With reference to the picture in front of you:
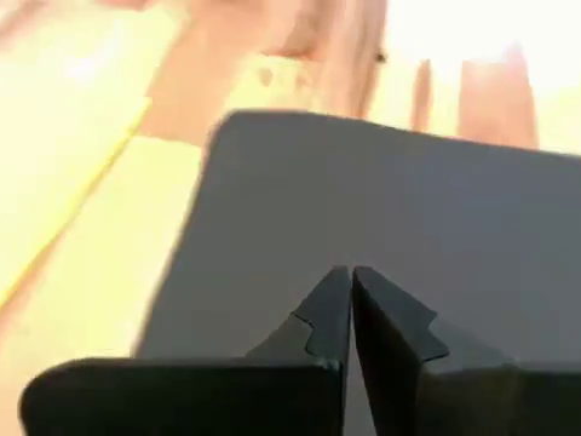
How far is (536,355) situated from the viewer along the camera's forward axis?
149 millimetres

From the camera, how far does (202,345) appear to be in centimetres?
15.4

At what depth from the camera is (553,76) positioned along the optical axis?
243 mm

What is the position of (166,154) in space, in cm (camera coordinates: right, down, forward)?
(-6.4, -3.3, 20.8)

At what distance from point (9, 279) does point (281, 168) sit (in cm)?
12.9

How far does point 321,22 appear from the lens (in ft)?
0.90

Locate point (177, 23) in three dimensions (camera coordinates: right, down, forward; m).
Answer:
(-0.077, -0.133, 0.273)

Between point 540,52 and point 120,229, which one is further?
point 540,52

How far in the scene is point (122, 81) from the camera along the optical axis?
0.24 meters

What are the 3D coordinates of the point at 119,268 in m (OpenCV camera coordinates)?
(-0.074, 0.022, 0.172)

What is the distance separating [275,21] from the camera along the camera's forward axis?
0.901 ft

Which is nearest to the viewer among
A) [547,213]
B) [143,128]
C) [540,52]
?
[547,213]

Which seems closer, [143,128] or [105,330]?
[105,330]

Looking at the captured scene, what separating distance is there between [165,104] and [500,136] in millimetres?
191

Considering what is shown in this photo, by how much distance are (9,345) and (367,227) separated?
0.15 metres

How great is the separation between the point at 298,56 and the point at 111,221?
0.15 meters

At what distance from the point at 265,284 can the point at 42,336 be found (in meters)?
0.09

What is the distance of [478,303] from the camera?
0.16 metres

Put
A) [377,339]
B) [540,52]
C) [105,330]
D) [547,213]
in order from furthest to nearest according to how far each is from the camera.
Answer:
[540,52] > [547,213] > [105,330] > [377,339]

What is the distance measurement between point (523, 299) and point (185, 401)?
168mm

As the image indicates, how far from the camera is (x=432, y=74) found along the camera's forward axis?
0.798 ft

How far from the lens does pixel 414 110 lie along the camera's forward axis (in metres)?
0.23

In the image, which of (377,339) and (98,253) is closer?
(377,339)
